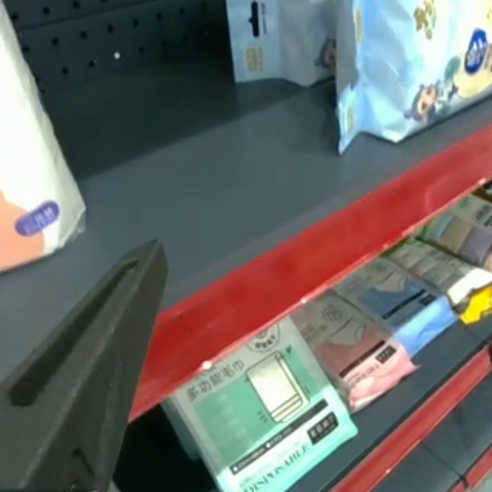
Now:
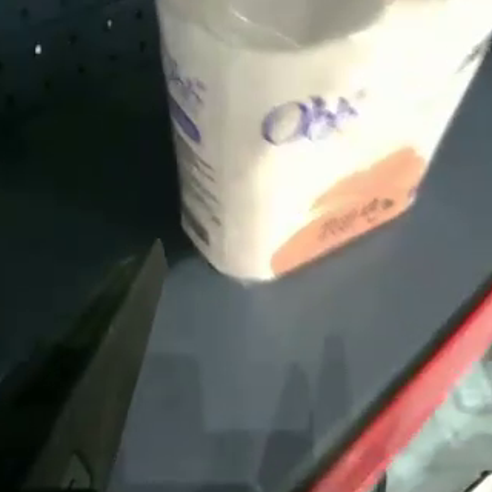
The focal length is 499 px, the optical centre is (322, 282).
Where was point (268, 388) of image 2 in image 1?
out of view
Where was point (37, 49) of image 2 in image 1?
out of view
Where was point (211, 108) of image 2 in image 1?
out of view
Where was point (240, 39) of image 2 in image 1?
out of view
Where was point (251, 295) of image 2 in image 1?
out of view
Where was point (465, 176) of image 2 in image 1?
[149, 214]
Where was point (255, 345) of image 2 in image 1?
out of view
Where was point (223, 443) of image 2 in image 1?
out of view
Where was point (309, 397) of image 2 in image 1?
out of view
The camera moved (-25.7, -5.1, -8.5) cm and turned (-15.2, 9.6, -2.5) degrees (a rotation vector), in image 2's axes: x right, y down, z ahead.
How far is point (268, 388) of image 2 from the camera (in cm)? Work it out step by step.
Same point in image 1: out of view, so can't triangulate
Depth by eye ~ 25.9 cm
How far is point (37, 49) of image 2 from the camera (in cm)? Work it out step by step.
Same point in image 1: out of view, so can't triangulate
Depth by eye ~ 30.7 cm
